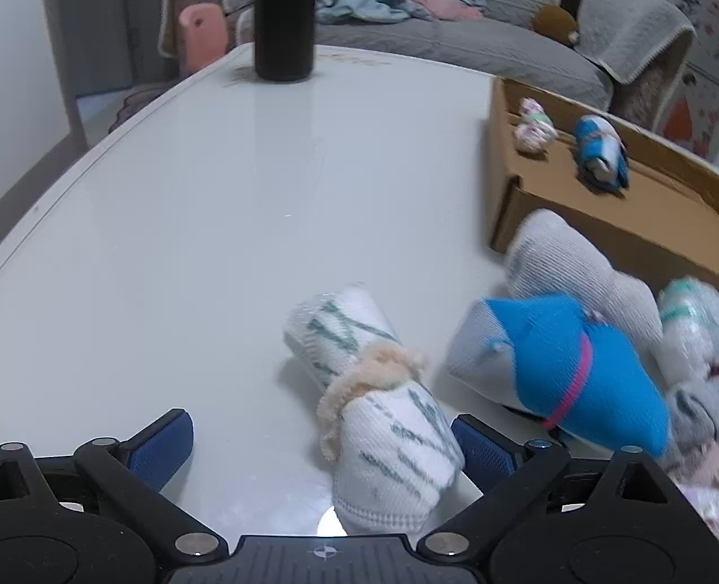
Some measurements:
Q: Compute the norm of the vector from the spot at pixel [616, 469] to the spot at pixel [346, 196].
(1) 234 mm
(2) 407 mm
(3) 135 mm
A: 1
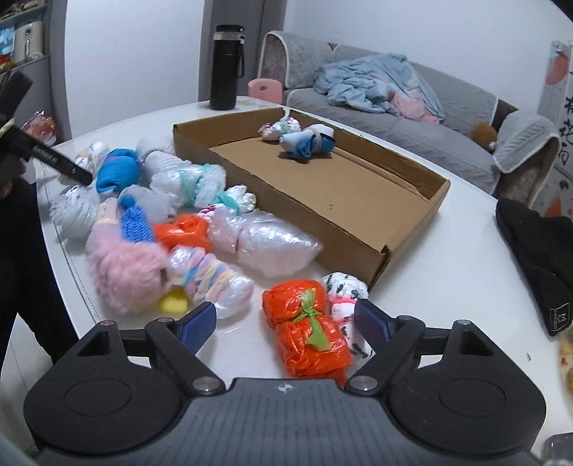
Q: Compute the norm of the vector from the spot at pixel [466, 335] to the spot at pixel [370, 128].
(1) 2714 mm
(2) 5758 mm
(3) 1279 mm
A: 3
